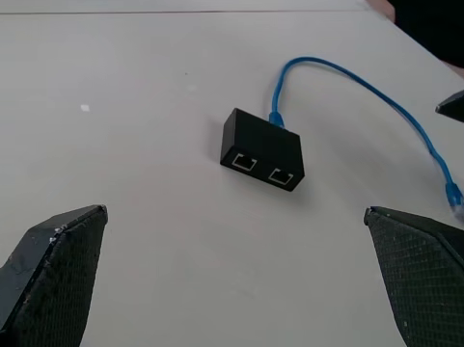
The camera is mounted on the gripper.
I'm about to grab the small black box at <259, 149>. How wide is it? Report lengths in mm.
57 millimeters.

